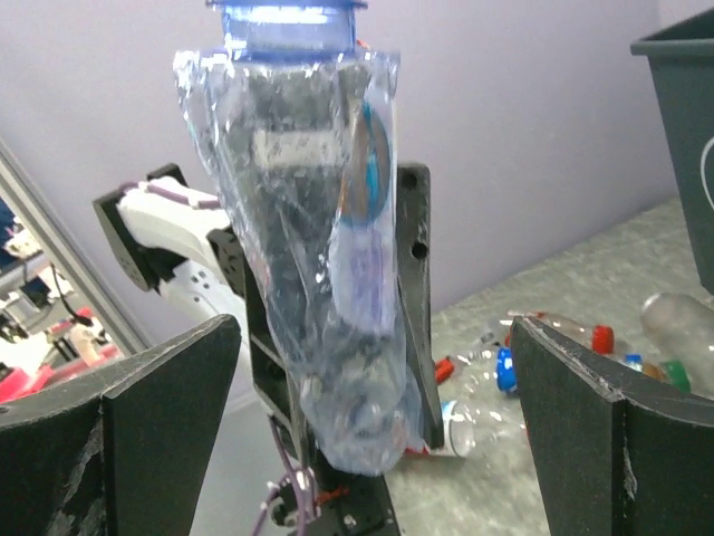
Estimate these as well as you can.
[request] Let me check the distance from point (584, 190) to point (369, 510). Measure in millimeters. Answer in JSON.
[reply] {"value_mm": 653}
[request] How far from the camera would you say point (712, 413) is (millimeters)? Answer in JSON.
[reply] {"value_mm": 69}
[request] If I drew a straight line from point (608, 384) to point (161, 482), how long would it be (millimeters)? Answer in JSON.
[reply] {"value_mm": 91}
